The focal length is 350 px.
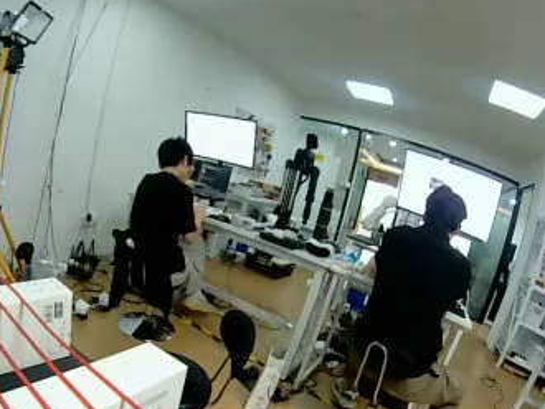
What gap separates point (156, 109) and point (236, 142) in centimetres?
126.4

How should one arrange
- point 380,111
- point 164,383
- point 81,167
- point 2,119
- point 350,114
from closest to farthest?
point 164,383 < point 2,119 < point 81,167 < point 380,111 < point 350,114

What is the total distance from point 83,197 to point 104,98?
89.6 cm

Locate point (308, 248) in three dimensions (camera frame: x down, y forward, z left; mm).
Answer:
(226, 1849, -191)

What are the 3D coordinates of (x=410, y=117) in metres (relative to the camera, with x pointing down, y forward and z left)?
(-1.394, 4.997, -2.168)

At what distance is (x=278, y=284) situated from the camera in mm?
3725

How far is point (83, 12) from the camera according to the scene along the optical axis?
224.4 centimetres

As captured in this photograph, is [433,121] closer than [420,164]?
No

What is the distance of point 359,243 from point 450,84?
2050 millimetres

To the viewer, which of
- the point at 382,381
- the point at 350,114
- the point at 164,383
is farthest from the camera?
the point at 350,114

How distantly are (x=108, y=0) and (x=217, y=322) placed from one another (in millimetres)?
2830

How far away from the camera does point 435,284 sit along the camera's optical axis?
120.1 cm

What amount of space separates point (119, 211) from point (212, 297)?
1.27 meters

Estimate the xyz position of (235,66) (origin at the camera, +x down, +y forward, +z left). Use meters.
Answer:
(-1.799, 4.276, 0.381)

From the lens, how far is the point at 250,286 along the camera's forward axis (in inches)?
134.94

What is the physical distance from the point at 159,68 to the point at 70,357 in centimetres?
326.2

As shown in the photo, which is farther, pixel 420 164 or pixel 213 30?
pixel 213 30

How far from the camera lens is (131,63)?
2.83 m

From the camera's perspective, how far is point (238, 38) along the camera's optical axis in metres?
3.81

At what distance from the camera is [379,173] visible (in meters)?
5.85

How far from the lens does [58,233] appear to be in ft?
8.13

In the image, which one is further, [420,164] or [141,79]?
[141,79]

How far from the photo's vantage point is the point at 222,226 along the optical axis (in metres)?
1.98
